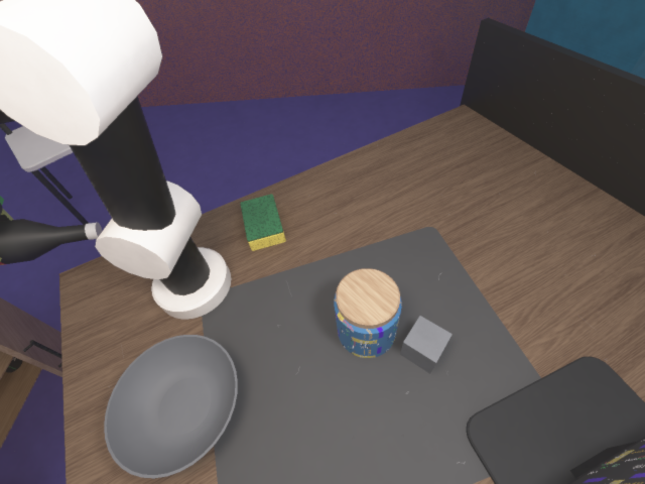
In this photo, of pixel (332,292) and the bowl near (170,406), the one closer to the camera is the bowl near (170,406).
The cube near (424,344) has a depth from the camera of 45.0 centimeters.
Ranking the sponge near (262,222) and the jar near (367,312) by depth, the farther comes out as the sponge.
